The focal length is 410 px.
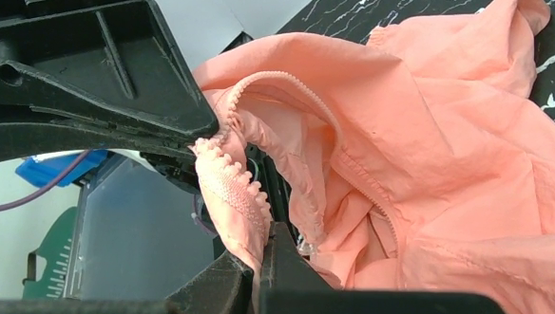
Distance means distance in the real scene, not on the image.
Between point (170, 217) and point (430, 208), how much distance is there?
0.450 metres

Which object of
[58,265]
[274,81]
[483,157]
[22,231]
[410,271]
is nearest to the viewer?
[274,81]

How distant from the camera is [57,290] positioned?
1.279 m

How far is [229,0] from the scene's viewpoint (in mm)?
706

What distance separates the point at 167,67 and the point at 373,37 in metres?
0.387

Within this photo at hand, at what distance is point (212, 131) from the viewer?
0.481 feet

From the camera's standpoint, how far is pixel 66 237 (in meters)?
1.300

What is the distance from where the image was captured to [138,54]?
171 mm

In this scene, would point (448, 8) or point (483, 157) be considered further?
point (448, 8)

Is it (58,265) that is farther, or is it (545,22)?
(58,265)

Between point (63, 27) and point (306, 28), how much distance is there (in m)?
0.502

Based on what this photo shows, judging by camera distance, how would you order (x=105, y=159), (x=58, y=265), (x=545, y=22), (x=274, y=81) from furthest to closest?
1. (x=58, y=265)
2. (x=105, y=159)
3. (x=545, y=22)
4. (x=274, y=81)

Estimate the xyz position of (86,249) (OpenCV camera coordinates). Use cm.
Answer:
(-39.2, 19.1, 84.3)

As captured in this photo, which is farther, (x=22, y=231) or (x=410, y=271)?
(x=22, y=231)

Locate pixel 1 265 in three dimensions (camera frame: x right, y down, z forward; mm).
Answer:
(-1411, 555, 2084)

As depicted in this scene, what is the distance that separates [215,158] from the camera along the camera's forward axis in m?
0.128

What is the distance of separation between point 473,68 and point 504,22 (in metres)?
0.042

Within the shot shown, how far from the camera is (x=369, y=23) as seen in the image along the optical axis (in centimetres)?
53.4

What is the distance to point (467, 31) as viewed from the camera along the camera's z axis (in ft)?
1.202

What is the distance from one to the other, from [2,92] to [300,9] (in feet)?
1.873

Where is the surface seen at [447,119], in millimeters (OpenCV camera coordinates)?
(138, -31, 334)

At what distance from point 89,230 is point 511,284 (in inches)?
33.10

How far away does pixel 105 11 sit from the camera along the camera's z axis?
0.554 ft
